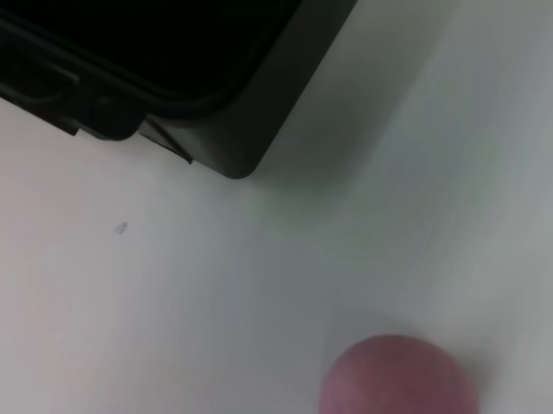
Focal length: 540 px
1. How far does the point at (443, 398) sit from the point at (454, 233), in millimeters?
approximately 64 mm
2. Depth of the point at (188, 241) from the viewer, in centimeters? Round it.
approximately 22 cm
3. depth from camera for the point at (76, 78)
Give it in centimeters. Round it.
approximately 14 cm
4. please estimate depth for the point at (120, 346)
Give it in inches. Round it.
approximately 9 in
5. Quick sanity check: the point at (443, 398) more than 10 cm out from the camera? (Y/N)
Y
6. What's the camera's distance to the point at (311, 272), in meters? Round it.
approximately 0.22 m
